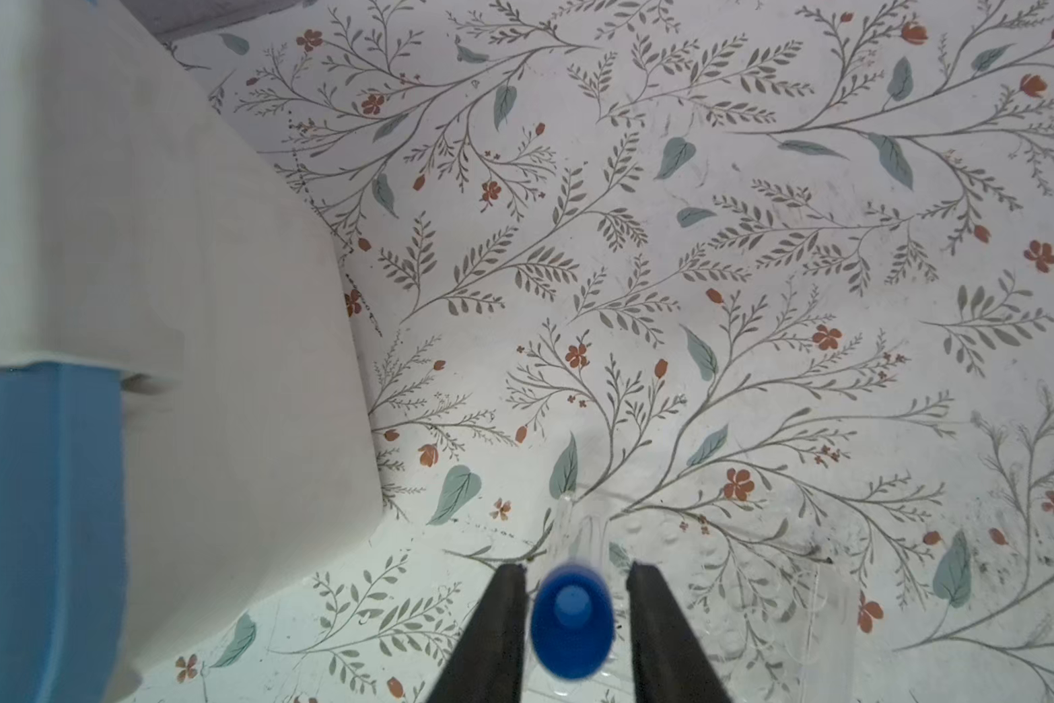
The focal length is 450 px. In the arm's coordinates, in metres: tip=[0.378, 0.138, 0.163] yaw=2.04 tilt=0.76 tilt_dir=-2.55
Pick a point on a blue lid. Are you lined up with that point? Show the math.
Blue lid: at (571, 628)
Going straight down, the gripper lands at: (571, 591)
Offset right in the picture ~ 0.002 m
Offset up in the picture ~ -0.002 m
Picture right, in the arm's axes = (cos(yaw), sin(yaw)) = (cos(2.04), sin(2.04)) = (-0.452, 0.892)
Picture up, in the arm's axes = (-sin(yaw), cos(yaw)) = (-0.892, -0.452)
Move = offset right * picture right + offset up * picture up = 0.002 * (-0.452, 0.892) + (-0.002) * (-0.892, -0.452) = (0.001, 0.003) m
Target = tip + move = (0.378, 0.138) + (0.001, 0.003) = (0.379, 0.141) m
Length of the move = sqrt(0.001**2 + 0.003**2) = 0.003 m
Lined up (within 0.02 m)? 0.003 < 0.02, so yes
